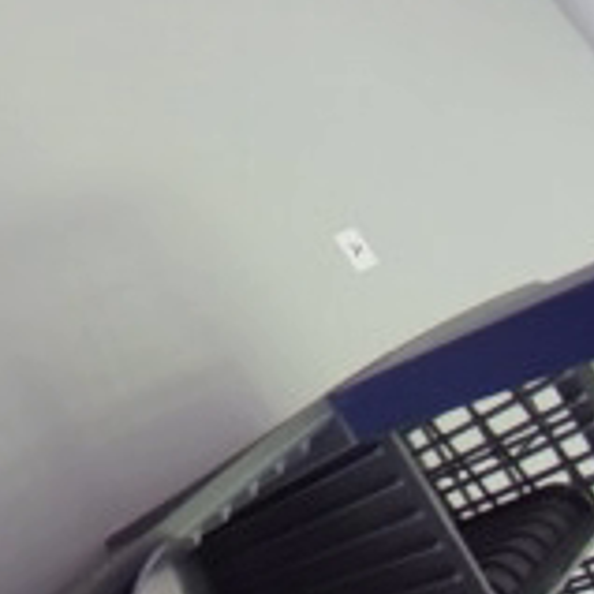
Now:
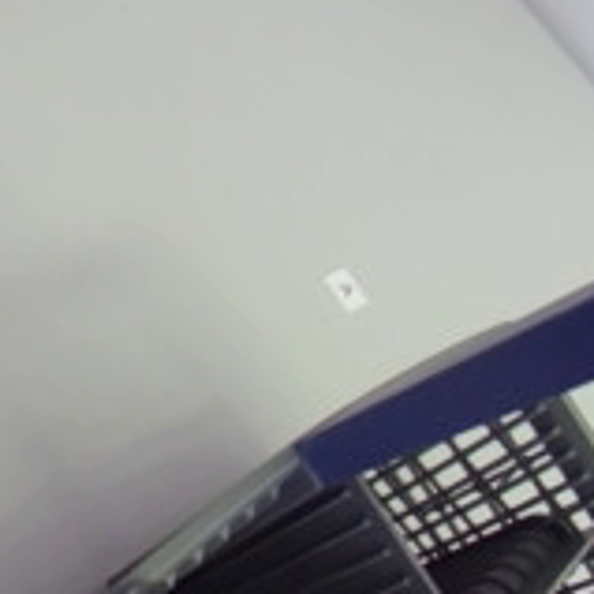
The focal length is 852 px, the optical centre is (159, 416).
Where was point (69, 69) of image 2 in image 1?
[76, 13]
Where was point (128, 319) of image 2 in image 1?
[134, 268]
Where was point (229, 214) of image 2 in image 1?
[239, 166]
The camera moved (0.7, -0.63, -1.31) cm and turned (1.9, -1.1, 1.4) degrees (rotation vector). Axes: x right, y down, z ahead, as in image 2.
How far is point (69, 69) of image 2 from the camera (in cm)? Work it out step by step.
Same point in image 1: (76, 13)
Lens distortion: too large to triangulate
Depth by eye: about 34.3 cm
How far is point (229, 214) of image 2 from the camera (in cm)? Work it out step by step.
Same point in image 1: (239, 166)
Lens distortion: too large to triangulate
Depth by eye: about 34.1 cm
